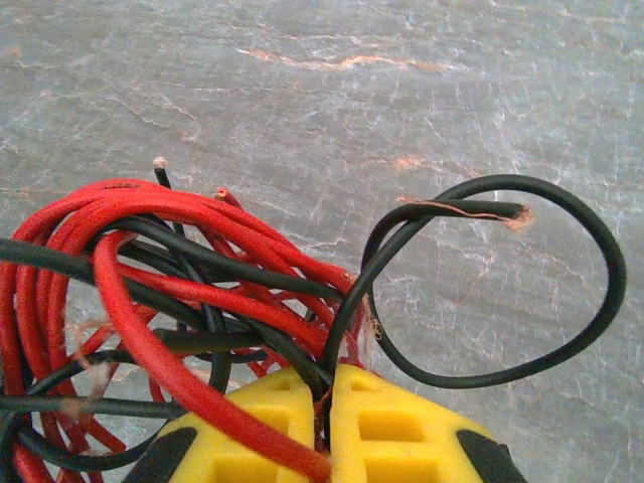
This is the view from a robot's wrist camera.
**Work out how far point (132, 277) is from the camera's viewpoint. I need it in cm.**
about 7.3 cm

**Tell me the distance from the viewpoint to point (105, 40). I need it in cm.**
about 36.0 cm

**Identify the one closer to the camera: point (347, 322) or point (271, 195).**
point (347, 322)

